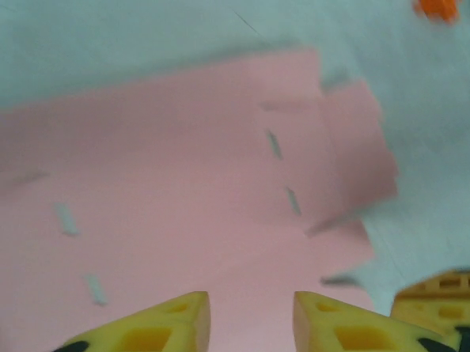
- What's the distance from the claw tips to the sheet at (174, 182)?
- Approximately 13.0 cm
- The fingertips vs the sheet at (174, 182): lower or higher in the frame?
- Lower
